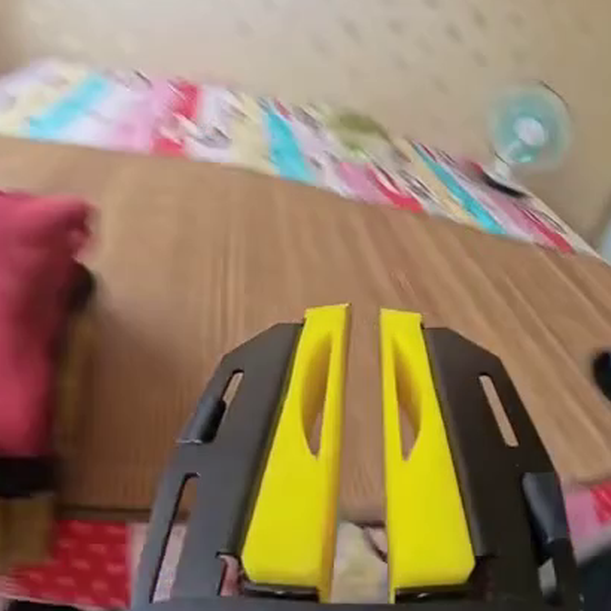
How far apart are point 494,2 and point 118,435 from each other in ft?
7.023

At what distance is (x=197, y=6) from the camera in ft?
4.698

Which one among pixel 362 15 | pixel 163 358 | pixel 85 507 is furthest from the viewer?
pixel 362 15

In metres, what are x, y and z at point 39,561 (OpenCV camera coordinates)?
(-0.260, 0.231, 0.311)

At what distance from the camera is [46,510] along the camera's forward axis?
0.344 meters

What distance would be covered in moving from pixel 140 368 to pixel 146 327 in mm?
77

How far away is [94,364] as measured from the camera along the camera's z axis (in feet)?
1.634

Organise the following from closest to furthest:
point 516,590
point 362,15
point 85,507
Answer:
point 516,590, point 85,507, point 362,15

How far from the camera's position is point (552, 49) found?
64.65 inches

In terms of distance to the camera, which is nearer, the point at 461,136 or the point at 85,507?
the point at 85,507

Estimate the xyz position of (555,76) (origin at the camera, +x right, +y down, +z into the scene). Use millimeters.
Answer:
(1241, -1208, 1730)

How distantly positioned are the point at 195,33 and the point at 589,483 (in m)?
1.922

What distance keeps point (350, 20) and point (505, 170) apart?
3.173 ft

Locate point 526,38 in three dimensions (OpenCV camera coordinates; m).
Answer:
(1.018, -1.320, 1.609)

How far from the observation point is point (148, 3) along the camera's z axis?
1.393 m

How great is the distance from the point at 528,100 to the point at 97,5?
1847mm

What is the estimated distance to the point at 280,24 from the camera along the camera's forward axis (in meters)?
1.517

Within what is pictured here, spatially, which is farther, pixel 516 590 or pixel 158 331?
pixel 158 331

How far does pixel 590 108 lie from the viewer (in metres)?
1.841

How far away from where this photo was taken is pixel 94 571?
325 millimetres

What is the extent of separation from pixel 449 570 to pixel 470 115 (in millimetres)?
2164

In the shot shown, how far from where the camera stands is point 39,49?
1.413m

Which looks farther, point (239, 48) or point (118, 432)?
point (239, 48)
